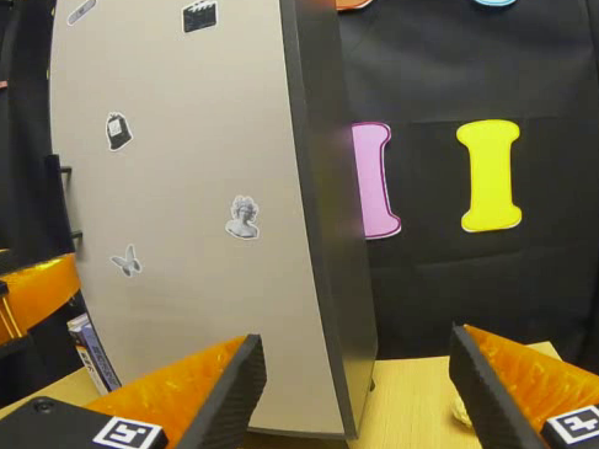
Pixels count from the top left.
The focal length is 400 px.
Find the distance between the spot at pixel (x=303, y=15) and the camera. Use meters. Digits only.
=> 0.361
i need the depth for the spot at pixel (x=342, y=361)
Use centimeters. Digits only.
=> 41.6
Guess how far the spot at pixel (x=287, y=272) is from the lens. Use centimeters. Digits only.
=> 40.3
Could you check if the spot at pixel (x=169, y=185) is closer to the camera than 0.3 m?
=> Nope.
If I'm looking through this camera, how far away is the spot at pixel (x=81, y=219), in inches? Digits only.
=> 18.2
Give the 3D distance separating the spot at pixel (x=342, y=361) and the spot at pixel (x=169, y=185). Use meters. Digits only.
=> 0.287
